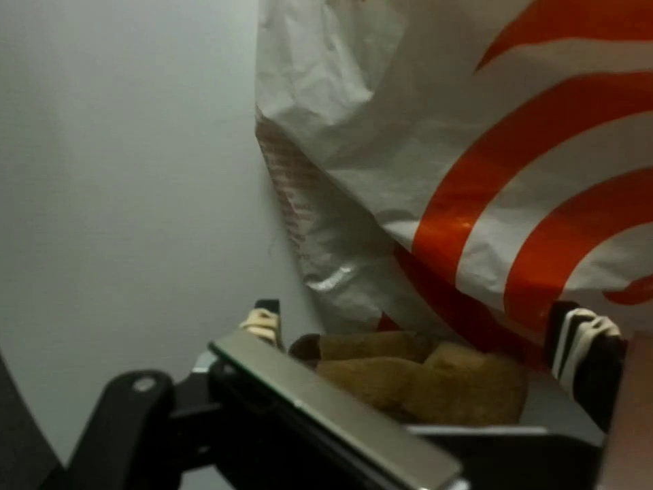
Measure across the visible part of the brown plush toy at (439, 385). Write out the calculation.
Real span ≈ 12.1 cm
Edges: (291, 345), (522, 408)
Span in the image = sqrt((522 - 291)^2 + (408 - 345)^2) = 239 px
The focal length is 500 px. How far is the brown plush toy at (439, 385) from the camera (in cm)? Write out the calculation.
Depth = focal length * real span / span in the image = 500 * 12.1 / 239 = 25.3 cm
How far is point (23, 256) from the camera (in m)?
0.274
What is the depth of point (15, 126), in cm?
25.9
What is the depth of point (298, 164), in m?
0.244
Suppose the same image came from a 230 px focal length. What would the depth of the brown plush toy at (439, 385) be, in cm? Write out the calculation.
Depth = focal length * real span / span in the image = 230 * 12.1 / 239 = 11.6 cm
